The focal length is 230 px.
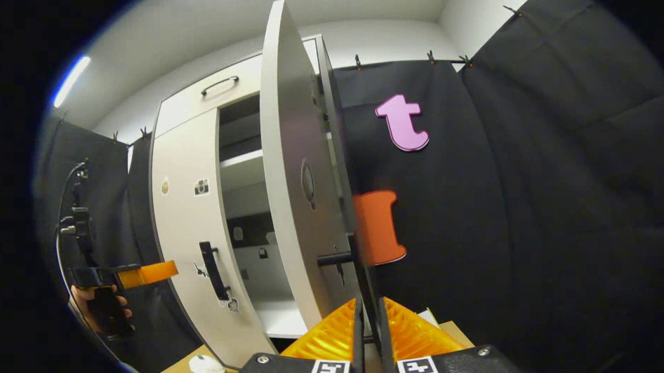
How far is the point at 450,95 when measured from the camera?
79.5cm

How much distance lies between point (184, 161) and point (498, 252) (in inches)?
39.33

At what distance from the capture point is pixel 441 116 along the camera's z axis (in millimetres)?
777

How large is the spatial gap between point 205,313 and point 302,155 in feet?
1.267

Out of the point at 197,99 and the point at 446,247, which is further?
the point at 446,247

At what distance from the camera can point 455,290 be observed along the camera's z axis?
0.648 meters

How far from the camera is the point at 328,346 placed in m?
0.079

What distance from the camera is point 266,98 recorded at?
16.5cm

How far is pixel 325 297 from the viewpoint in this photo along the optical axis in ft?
0.532

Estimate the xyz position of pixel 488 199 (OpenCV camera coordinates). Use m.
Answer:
(0.584, 0.050, 0.694)

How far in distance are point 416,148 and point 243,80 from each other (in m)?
0.635

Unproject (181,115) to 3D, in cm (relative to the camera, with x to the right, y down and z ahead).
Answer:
(-31.6, -16.7, 36.6)

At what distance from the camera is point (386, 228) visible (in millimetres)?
726

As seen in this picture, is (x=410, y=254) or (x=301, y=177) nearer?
(x=301, y=177)

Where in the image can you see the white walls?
[481, 1]

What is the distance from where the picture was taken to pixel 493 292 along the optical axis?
61.0cm

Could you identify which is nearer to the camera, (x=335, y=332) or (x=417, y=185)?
(x=335, y=332)

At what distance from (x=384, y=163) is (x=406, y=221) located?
243mm
